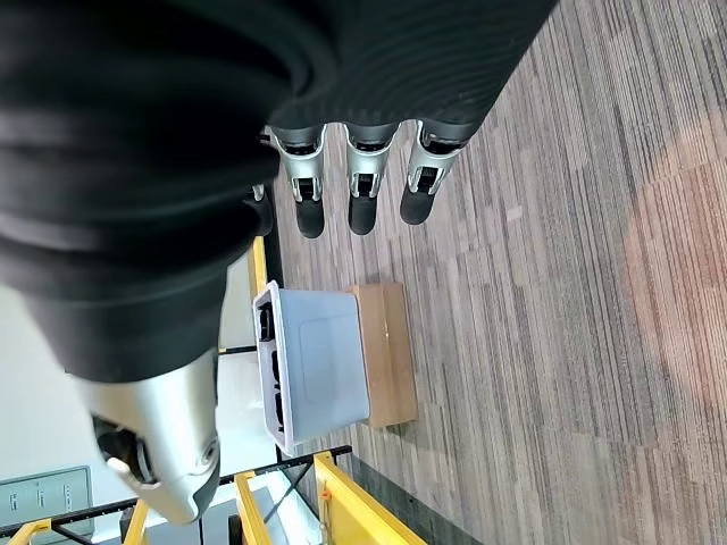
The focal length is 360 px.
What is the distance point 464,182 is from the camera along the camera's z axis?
856 mm

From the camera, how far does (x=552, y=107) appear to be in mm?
654

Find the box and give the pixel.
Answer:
(324, 361)

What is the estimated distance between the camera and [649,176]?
535 millimetres

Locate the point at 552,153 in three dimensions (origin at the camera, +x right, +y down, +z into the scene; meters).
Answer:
(0.381, -0.251, 0.662)

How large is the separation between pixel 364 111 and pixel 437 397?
1.020m

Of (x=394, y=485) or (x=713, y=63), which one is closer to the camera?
(x=713, y=63)

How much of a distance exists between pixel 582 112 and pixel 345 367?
783mm

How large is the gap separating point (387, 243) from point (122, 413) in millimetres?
1130

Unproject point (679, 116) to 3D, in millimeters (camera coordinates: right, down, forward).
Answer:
(468, -243, 495)

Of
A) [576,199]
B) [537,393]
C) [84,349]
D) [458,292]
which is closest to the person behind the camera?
[84,349]

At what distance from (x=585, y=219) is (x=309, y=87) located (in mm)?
700

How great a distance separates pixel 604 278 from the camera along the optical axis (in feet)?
1.973

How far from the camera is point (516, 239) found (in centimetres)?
74.3

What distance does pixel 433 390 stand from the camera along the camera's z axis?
1.022m

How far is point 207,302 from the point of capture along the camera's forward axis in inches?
2.59

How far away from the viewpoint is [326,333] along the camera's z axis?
1.016 meters

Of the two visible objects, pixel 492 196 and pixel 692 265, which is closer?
pixel 692 265
